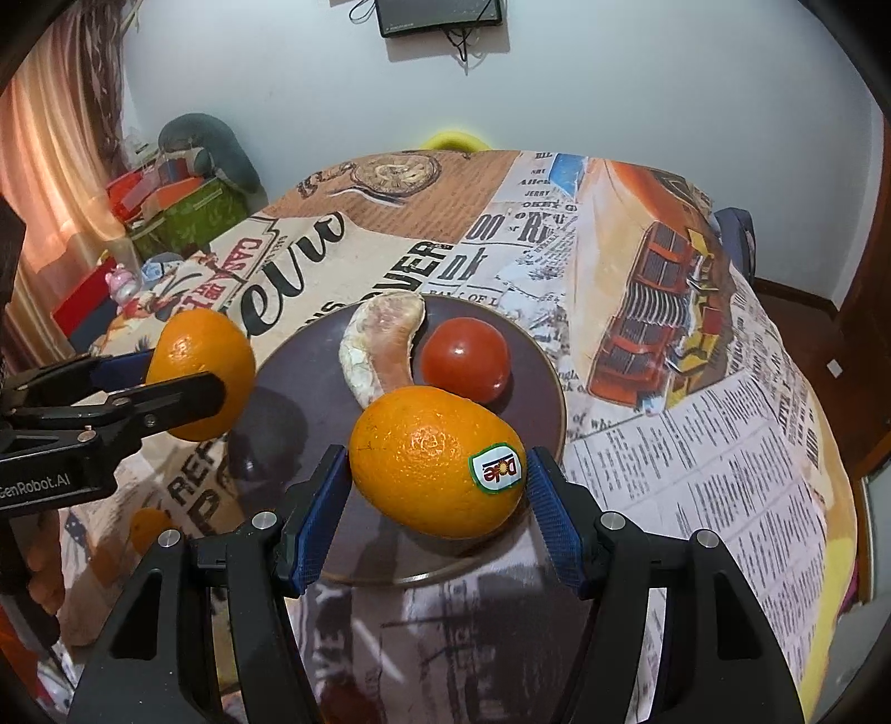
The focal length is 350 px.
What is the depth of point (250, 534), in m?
0.067
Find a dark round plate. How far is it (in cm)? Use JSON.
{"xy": [301, 405], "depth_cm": 20.9}
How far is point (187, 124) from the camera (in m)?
0.894
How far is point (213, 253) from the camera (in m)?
0.360
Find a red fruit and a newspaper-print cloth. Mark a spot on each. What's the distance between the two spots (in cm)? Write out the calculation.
Red fruit: at (465, 358), depth ≈ 17.1 cm
Newspaper-print cloth: at (694, 423), depth ≈ 16.3 cm
Difference across the image ≈ 14.7 cm
Depth difference = 17.1 − 16.3 = 0.8 cm
Total distance = √(difference across the image² + depth difference²) = √(14.7² + 0.8²) = 14.7 cm
